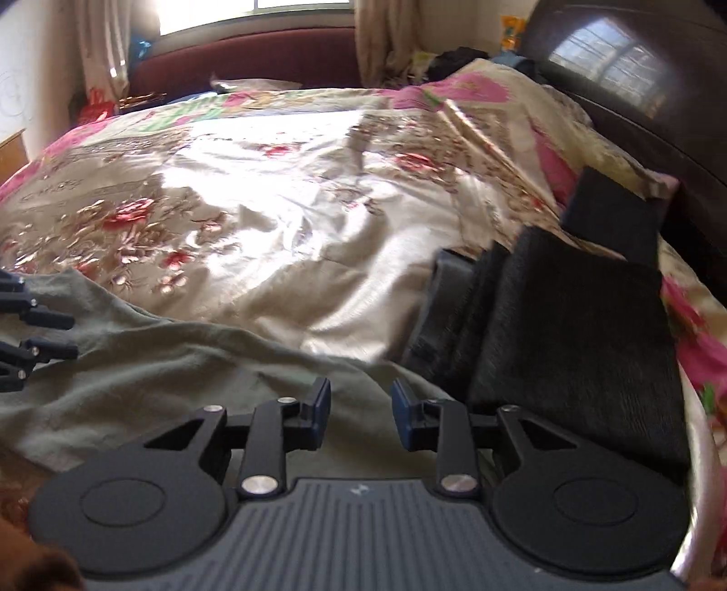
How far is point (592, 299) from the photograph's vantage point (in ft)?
0.78

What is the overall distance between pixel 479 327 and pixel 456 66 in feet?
4.80

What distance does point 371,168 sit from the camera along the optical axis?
526 millimetres

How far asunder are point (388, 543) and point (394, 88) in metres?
2.18

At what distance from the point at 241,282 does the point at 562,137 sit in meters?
0.63

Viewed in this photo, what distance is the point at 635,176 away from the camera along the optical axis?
45.2cm

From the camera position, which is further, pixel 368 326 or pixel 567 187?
pixel 567 187

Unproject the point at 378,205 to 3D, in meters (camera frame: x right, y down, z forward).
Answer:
(0.025, -0.134, 0.437)

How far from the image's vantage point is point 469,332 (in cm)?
22.9

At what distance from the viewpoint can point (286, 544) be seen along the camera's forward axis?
42 millimetres

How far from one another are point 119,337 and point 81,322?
6.4 centimetres

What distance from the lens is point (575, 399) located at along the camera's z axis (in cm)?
17.1

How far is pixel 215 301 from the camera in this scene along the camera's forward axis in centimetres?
28.3

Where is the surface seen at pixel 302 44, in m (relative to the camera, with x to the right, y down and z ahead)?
(-0.354, -1.624, 1.620)

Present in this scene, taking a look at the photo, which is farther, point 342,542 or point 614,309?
point 614,309

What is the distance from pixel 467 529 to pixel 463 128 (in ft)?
2.32

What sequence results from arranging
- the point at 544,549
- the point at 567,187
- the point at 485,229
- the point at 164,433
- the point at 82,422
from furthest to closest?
the point at 567,187 → the point at 485,229 → the point at 82,422 → the point at 164,433 → the point at 544,549

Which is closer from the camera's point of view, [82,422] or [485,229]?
[82,422]

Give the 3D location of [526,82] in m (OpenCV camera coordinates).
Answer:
(0.441, -0.588, 0.668)

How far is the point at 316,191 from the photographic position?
0.47 m

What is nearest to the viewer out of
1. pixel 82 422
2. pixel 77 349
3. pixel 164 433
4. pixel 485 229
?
pixel 164 433

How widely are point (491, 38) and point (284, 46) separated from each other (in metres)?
1.26

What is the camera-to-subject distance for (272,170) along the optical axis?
522mm
